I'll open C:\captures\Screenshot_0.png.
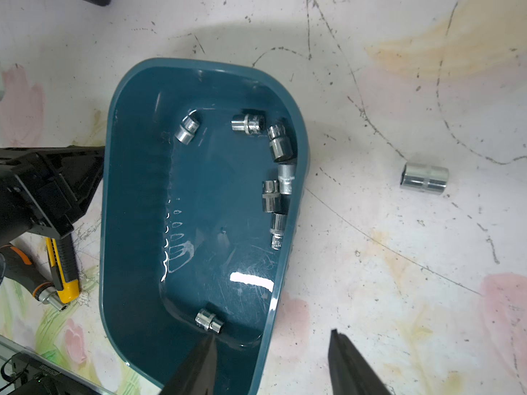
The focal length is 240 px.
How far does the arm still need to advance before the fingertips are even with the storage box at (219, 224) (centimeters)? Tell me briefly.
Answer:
14.9 centimetres forward.
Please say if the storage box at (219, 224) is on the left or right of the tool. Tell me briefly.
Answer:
Left for the storage box at (219, 224).
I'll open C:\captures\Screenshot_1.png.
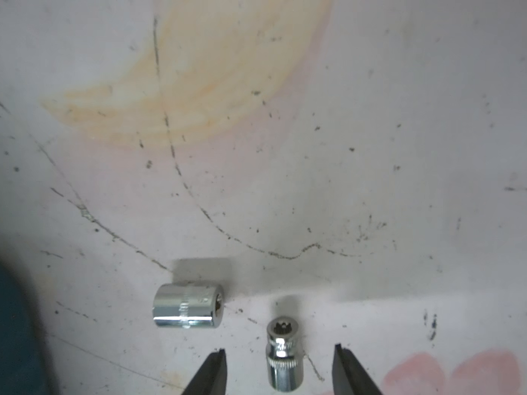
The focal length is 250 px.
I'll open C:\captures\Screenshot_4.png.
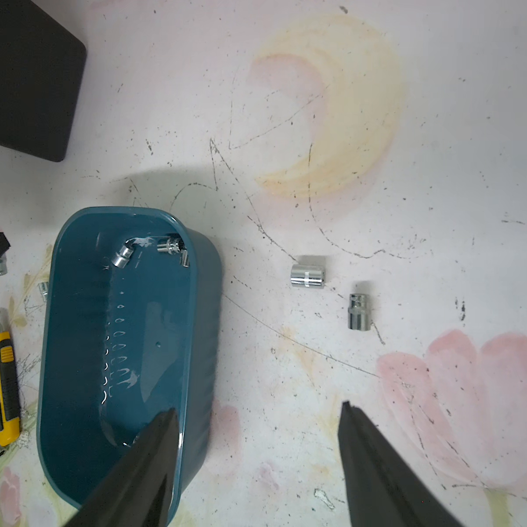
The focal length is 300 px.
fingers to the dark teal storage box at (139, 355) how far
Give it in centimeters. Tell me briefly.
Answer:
About 25.8 centimetres from the dark teal storage box at (139, 355).
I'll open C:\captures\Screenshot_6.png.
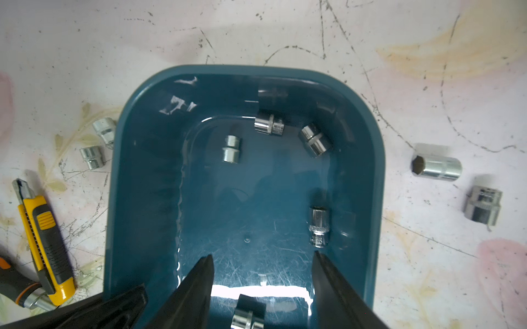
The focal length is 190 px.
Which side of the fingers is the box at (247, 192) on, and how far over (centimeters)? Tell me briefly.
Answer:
From here, 1.4 centimetres left.
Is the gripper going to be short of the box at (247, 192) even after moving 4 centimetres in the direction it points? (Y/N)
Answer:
Y
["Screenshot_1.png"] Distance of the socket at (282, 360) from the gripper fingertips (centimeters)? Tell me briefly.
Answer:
That's about 1.5 centimetres.
